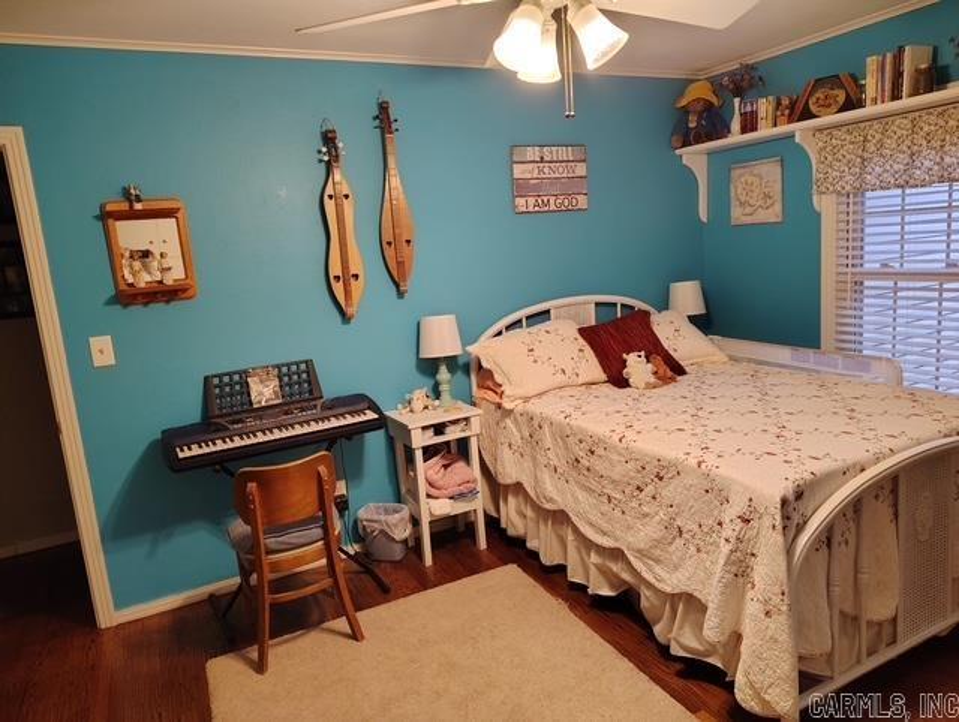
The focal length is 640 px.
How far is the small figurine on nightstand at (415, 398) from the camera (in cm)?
315.4
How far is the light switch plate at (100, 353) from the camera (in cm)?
264.8
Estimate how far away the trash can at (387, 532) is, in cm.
308.2
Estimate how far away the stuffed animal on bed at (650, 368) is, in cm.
311.3
